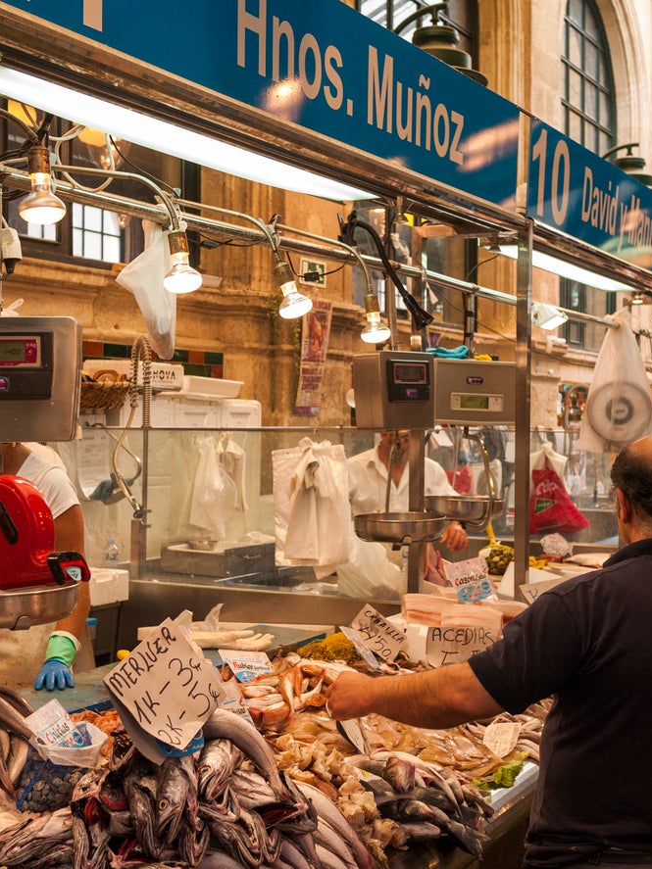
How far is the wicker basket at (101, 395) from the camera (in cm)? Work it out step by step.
Opposite edges: (80, 397), (127, 397)
Physical size ≈ 27.4 cm
Size in the image = 127 − 80 = 47 px
Focal length ≈ 1100 px
Distance = focal length × physical size ÷ size in the image = 1100 × 27.4 ÷ 47 = 641.3 cm
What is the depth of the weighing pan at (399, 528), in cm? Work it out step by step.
Opposite edges: (354, 528), (445, 528)
Physical size ≈ 31.6 cm
Size in the image = 445 − 354 = 91 px
Distance = focal length × physical size ÷ size in the image = 1100 × 31.6 ÷ 91 = 382.0 cm
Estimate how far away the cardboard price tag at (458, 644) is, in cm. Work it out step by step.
Opposite edges: (426, 640), (498, 638)
Physical size ≈ 22.0 cm
Size in the image = √((498 − 426)² + (640 − 638)²) = 72 px
Distance = focal length × physical size ÷ size in the image = 1100 × 22.0 ÷ 72 = 336.1 cm
